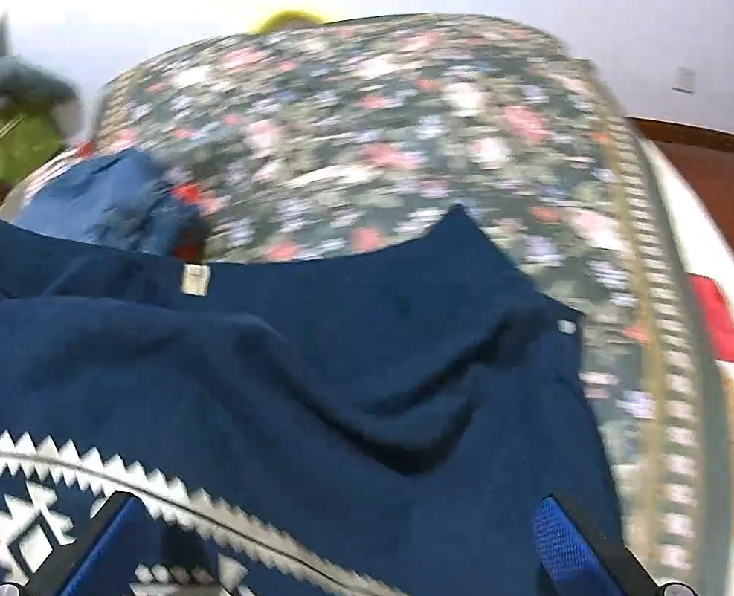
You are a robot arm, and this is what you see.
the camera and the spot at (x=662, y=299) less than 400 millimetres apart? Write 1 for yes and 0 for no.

1

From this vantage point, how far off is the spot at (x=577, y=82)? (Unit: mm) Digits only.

483

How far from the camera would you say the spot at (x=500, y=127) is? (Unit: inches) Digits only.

16.9

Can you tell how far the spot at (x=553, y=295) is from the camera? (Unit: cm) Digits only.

28.2

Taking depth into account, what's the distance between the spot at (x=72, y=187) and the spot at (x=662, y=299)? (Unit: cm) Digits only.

52.8

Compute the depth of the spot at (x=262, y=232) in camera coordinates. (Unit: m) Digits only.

0.355

